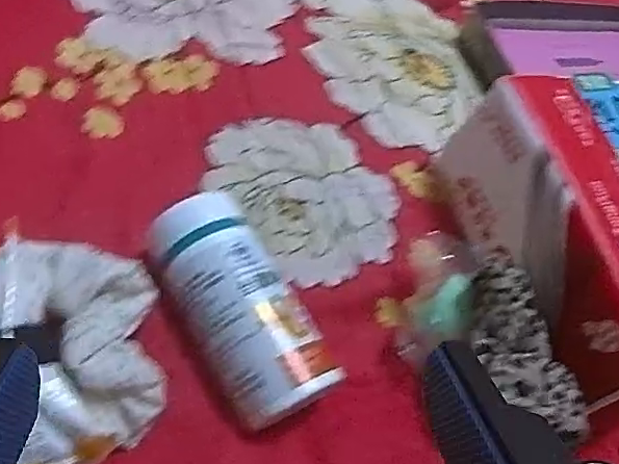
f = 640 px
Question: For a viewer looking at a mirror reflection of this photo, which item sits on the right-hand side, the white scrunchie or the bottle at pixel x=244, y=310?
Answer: the white scrunchie

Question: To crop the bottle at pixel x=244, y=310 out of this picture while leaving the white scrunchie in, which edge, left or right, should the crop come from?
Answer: right

